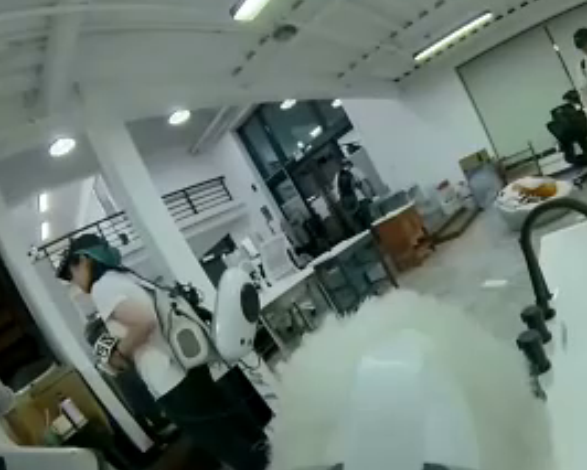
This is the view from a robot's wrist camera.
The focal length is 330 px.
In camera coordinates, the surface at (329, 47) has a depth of 156 in.
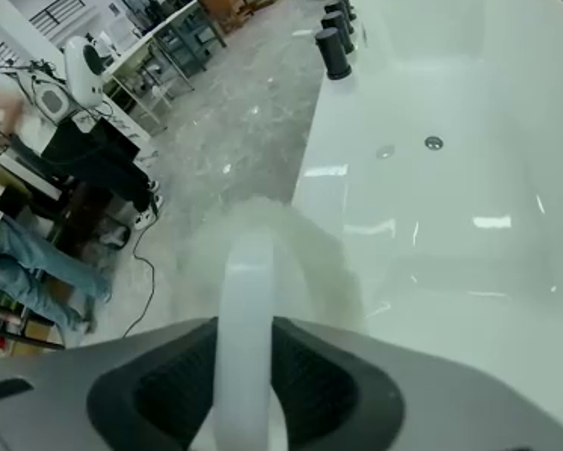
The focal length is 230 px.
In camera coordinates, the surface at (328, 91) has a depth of 15 in.
